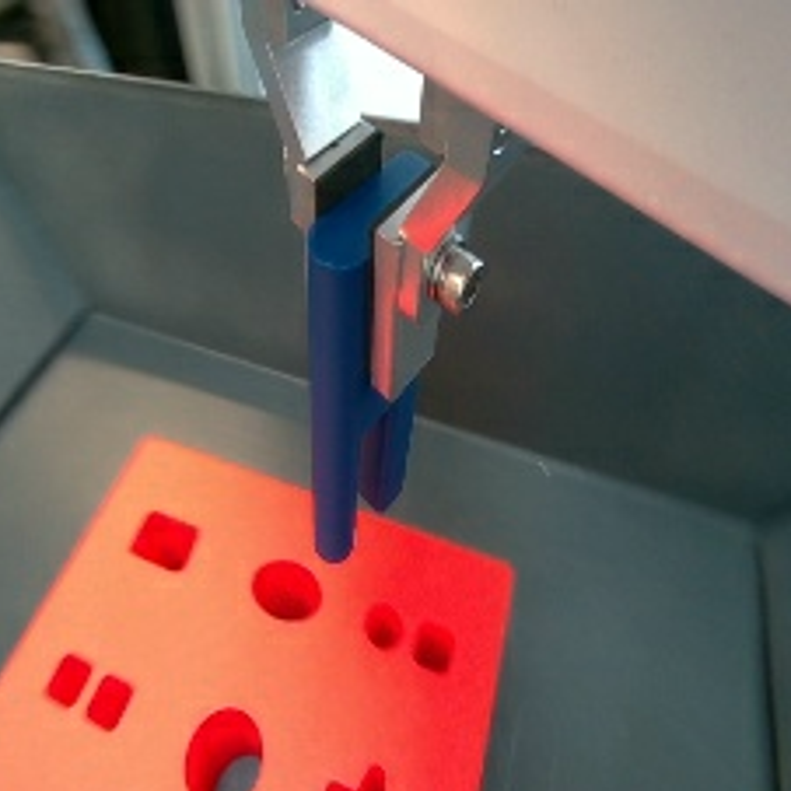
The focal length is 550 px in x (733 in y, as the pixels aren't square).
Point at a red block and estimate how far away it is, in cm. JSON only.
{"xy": [197, 631], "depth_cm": 27.5}
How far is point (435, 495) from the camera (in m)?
0.37
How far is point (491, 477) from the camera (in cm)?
37.6
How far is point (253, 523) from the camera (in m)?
0.31
